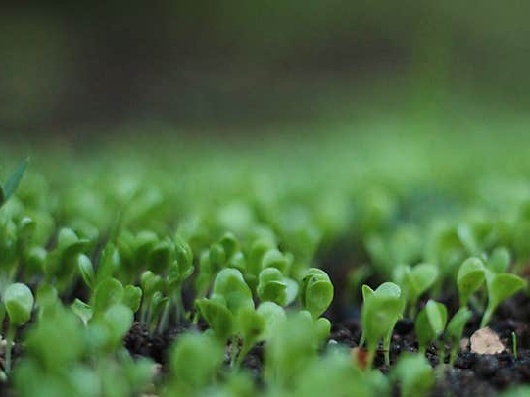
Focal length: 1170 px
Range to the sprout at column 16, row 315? Roughly 309 mm
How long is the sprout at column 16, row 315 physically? Roughly 24 mm
